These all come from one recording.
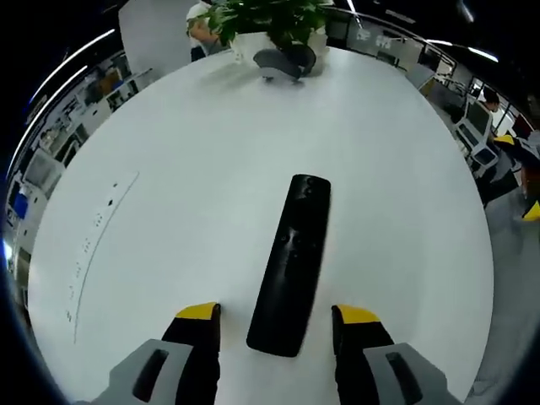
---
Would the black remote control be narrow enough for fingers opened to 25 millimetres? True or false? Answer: false
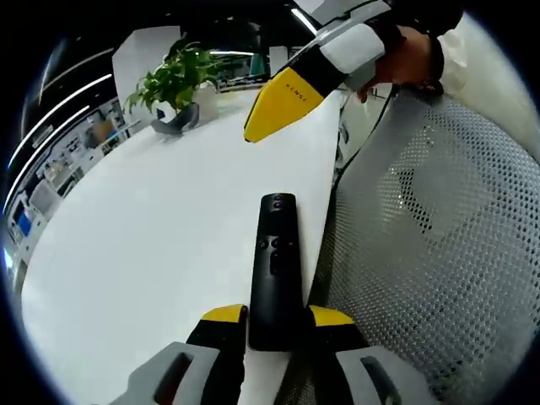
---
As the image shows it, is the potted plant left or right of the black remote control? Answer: left
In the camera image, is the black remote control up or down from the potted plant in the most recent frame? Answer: down
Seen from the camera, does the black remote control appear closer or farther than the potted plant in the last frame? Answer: closer
